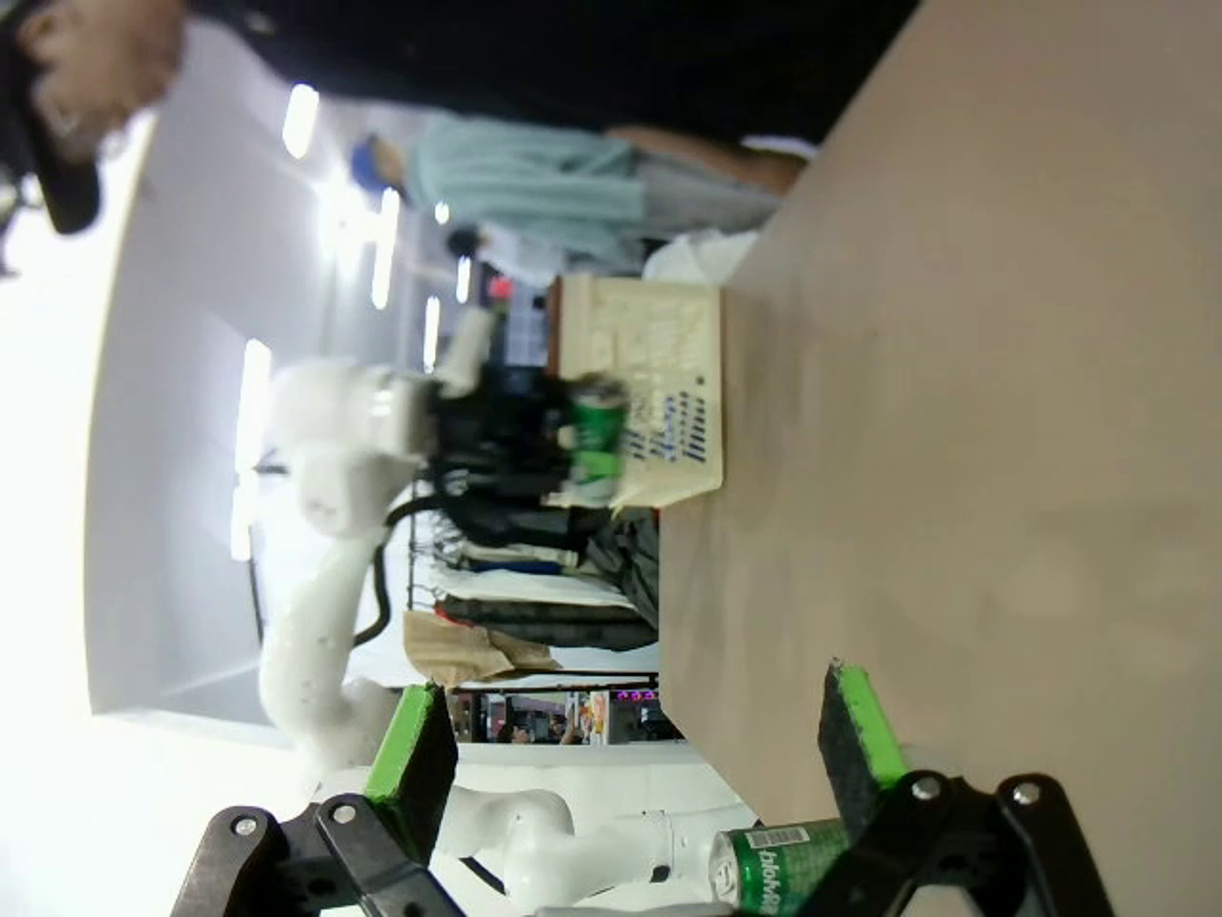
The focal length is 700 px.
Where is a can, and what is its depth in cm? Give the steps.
Location: (600, 396)
Edges: (574, 439), (624, 440)
Size in pixels = sqrt((624 - 574)^2 + (440 - 439)^2) = 50 px
Physical size ≈ 4.7 cm
Distance from the camera = focal length * physical size / size in pixels = 700 * 4.7 / 50 = 65.8 cm
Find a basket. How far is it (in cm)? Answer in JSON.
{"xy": [646, 333], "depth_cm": 81.2}
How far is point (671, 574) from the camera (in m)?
1.118
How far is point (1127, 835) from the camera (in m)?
0.197
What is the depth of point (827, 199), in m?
0.532
